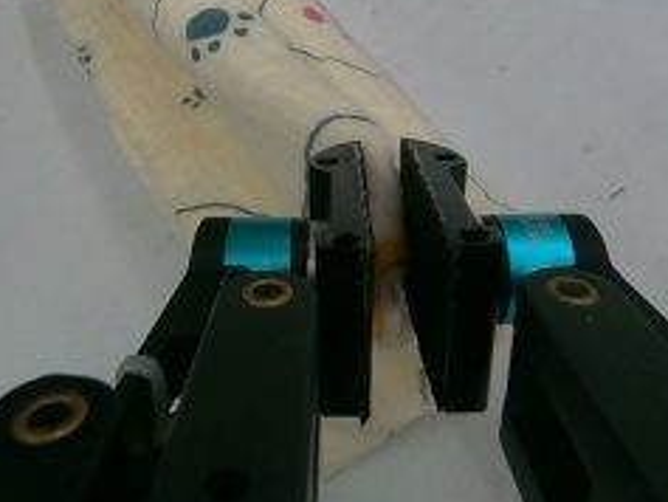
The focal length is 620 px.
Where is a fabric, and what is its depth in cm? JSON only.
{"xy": [238, 80], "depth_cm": 15.0}
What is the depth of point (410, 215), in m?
0.099
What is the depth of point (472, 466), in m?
0.124
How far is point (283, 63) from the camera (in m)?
0.149
